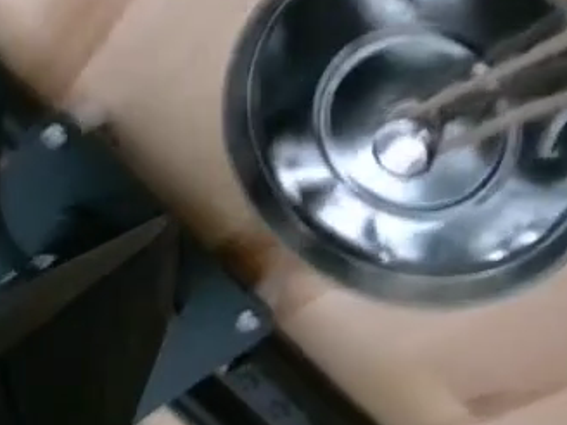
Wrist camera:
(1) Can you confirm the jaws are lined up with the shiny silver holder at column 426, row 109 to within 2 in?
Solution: yes
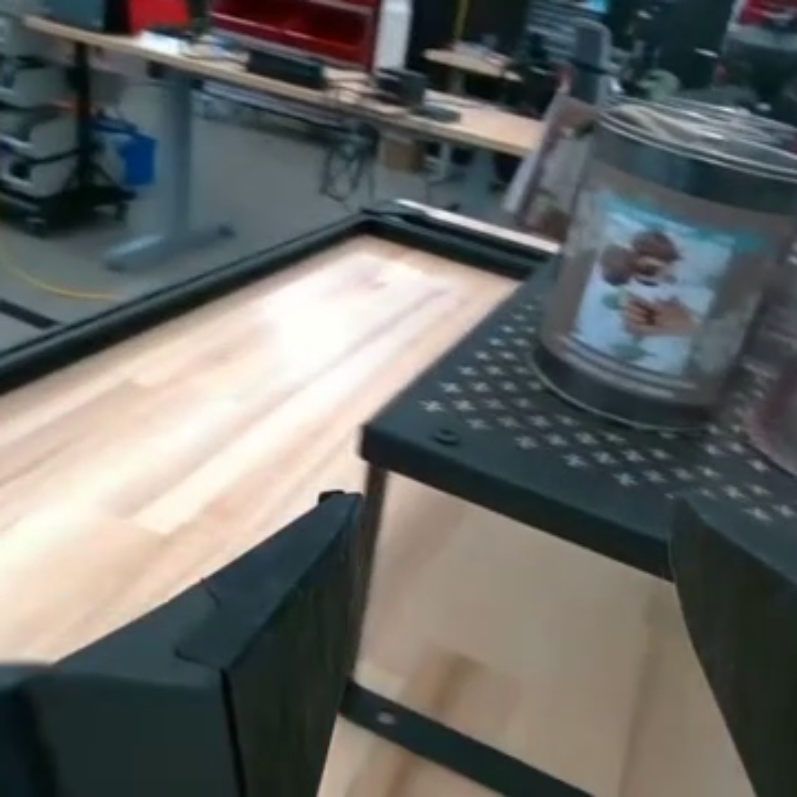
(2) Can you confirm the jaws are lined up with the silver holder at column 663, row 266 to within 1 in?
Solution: no
